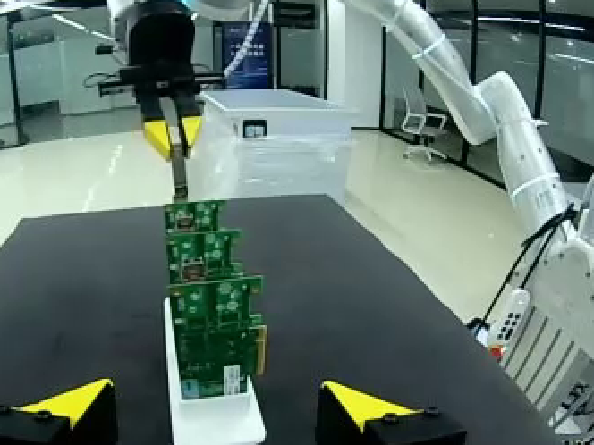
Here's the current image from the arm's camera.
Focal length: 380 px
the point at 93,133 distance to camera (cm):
473.3
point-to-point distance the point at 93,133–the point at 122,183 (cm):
219.2
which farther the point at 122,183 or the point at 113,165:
point at 113,165
